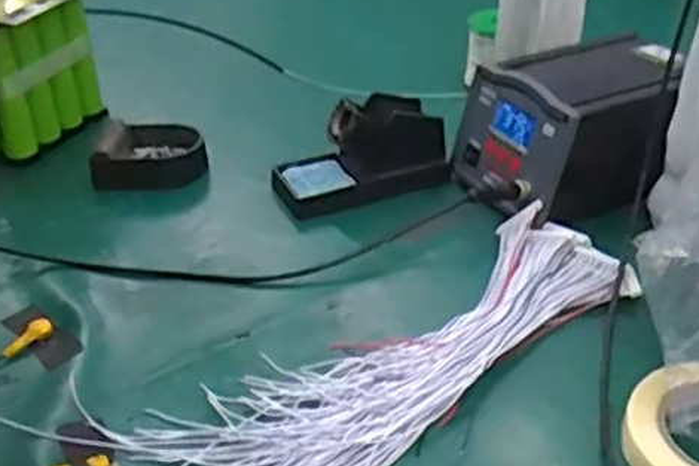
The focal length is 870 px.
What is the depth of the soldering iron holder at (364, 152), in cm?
78.8
